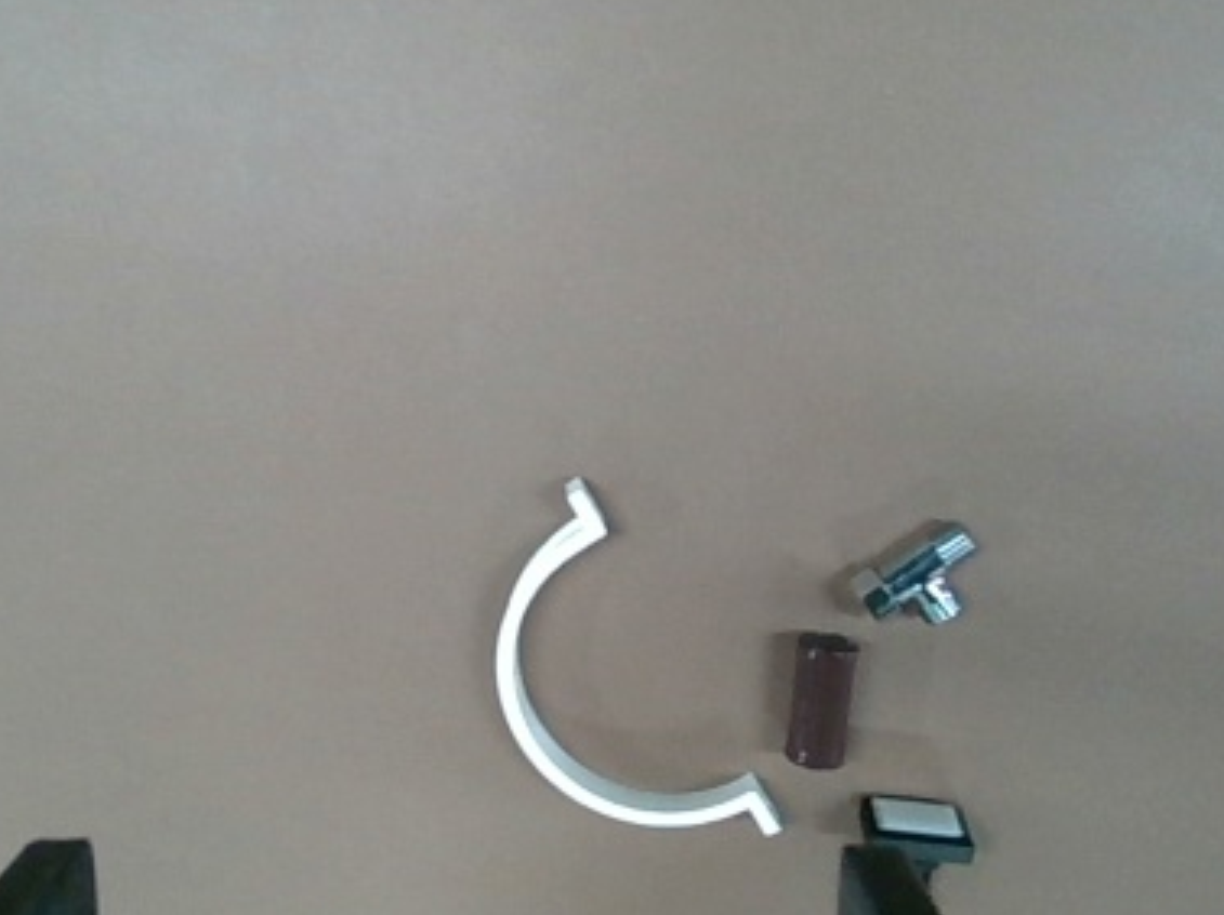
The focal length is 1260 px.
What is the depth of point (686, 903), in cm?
65.1
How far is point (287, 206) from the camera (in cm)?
60.8
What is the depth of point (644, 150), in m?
0.590
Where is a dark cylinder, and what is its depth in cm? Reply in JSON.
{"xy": [829, 657], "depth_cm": 60.1}
